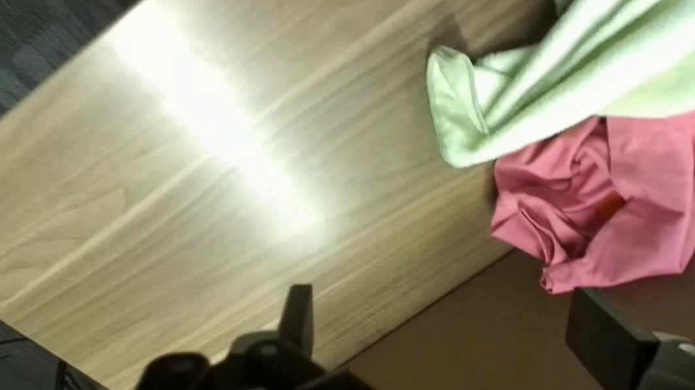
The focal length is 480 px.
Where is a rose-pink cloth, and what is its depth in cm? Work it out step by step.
Pixel: (638, 167)
Edges: (619, 117), (658, 275)
Span in the image = √((658 - 619)² + (275 - 117)²) = 163 px
Real span ≈ 12.4 cm
Distance from the camera = focal length · real span / span in the image = 480 · 12.4 / 163 = 36.5 cm
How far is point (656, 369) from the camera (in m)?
0.101
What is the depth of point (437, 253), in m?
0.476
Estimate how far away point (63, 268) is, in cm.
42.2
